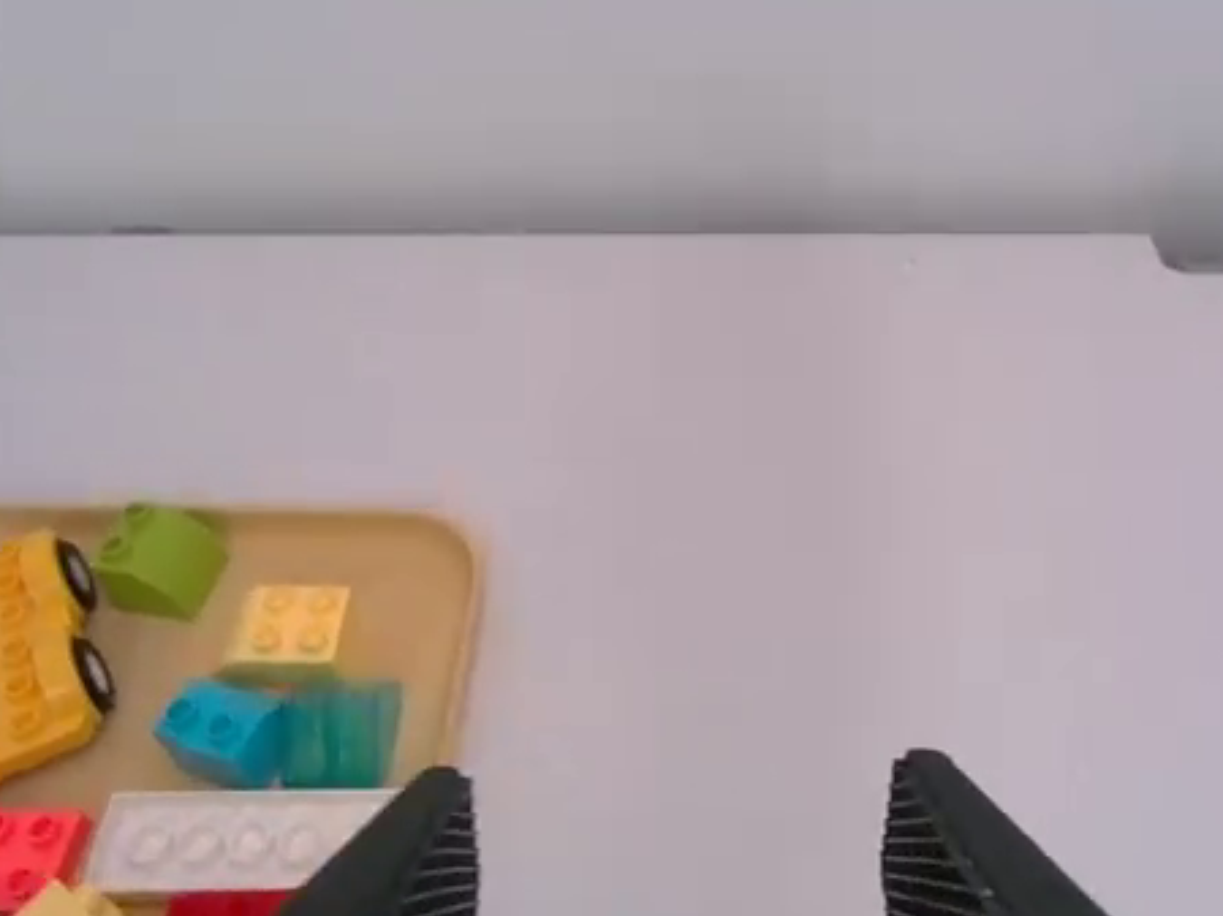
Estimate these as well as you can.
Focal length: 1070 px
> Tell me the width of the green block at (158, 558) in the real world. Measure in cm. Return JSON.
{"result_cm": 4.3}
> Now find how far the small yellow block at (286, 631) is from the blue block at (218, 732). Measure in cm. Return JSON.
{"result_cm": 4.4}
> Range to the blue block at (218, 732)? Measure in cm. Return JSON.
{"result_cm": 33.8}
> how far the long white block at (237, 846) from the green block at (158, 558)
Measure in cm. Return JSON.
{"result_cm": 11.9}
